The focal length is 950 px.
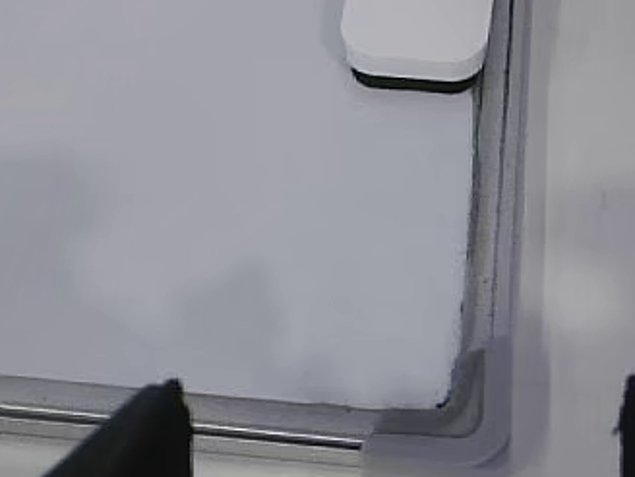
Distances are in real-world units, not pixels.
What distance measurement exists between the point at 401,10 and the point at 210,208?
0.373 feet

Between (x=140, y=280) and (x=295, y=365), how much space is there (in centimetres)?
6.9

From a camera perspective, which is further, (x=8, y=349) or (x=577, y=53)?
(x=577, y=53)

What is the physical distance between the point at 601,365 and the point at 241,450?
126mm

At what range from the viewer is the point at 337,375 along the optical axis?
0.33 meters

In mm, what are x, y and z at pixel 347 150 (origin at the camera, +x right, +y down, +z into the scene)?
(12, -36, 386)

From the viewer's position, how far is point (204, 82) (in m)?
0.42

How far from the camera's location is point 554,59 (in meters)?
0.41

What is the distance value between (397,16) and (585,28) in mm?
92

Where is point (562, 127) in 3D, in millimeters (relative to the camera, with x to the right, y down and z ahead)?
(102, -47, 388)

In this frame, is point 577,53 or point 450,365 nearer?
point 450,365

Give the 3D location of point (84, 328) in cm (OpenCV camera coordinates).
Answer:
(-8.2, 3.2, 34.8)

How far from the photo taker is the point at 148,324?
34.7 cm

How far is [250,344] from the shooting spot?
0.34m

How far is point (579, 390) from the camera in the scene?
31.9cm

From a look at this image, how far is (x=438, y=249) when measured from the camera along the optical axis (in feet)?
1.16

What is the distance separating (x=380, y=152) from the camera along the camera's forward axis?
0.38 m

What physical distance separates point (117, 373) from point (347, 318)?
8.1 cm

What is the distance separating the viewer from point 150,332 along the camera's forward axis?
0.34 meters

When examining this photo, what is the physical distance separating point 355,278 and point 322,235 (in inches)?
0.92

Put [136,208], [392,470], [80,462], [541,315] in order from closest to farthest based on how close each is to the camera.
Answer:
[80,462]
[392,470]
[541,315]
[136,208]

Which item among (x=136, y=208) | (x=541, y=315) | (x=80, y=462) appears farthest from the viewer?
(x=136, y=208)

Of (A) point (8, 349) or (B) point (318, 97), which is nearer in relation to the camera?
(A) point (8, 349)
